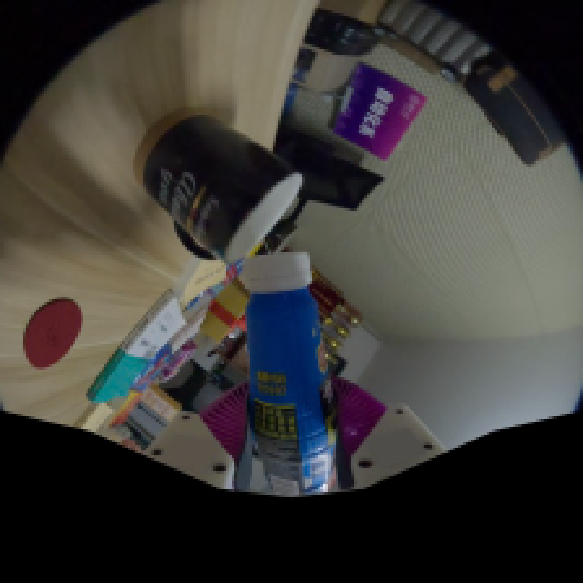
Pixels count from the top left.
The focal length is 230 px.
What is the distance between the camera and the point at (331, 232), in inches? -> 91.5
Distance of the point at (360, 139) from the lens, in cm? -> 121.8
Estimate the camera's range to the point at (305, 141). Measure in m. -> 1.082
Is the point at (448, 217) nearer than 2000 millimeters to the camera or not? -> yes
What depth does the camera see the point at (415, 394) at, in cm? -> 230.2
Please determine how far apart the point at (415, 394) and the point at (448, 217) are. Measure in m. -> 2.133
